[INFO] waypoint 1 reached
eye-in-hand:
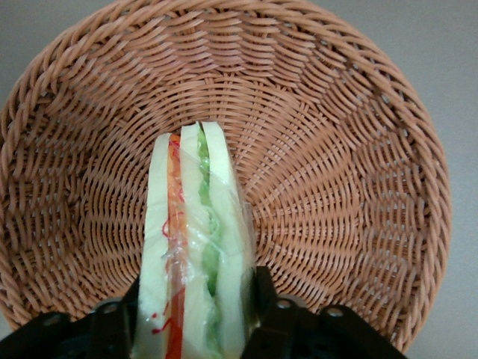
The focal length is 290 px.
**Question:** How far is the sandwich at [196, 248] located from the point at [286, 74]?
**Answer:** 13.0 cm

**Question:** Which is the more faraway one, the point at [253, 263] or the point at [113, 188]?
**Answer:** the point at [113, 188]

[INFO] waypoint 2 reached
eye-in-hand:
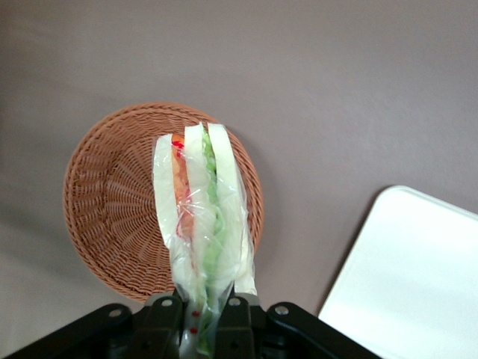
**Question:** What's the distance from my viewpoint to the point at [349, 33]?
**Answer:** 39.9 cm

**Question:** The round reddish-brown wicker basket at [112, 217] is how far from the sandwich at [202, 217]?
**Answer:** 37.6 cm

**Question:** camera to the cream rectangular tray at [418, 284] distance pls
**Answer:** 43.6 cm

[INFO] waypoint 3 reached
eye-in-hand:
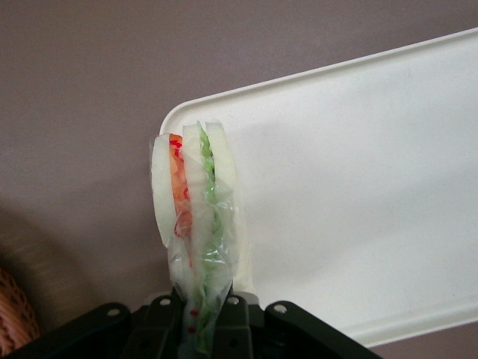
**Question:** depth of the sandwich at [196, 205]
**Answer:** 13.7 cm

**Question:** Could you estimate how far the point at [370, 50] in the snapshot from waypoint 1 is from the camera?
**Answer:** 16.3 cm

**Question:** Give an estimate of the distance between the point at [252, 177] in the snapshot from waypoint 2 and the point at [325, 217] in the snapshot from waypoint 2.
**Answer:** 13.8 cm

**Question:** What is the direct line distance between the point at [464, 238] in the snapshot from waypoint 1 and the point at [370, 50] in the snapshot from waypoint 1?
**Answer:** 17.6 cm

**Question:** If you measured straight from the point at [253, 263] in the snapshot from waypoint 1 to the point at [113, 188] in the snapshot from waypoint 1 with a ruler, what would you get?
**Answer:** 13.0 cm

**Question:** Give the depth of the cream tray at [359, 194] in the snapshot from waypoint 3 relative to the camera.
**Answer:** 27.3 cm

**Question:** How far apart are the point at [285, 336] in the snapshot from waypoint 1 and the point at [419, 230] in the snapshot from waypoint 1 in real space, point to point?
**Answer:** 13.9 cm

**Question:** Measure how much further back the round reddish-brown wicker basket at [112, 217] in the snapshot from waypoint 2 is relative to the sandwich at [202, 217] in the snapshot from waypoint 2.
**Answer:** 32.4 cm

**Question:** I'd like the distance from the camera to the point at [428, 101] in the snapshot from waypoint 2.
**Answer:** 40.0 cm

